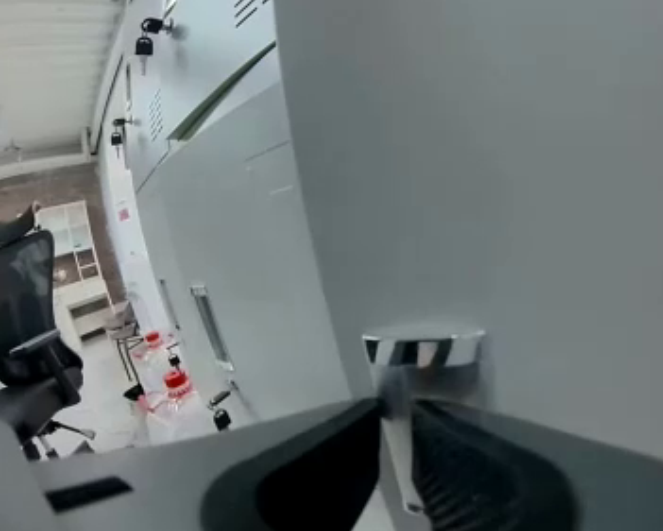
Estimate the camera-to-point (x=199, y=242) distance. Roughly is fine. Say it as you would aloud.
Thirty centimetres.
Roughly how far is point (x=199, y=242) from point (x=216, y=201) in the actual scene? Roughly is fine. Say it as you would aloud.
Six centimetres.
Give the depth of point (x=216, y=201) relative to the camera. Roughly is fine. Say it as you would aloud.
Twenty-six centimetres.
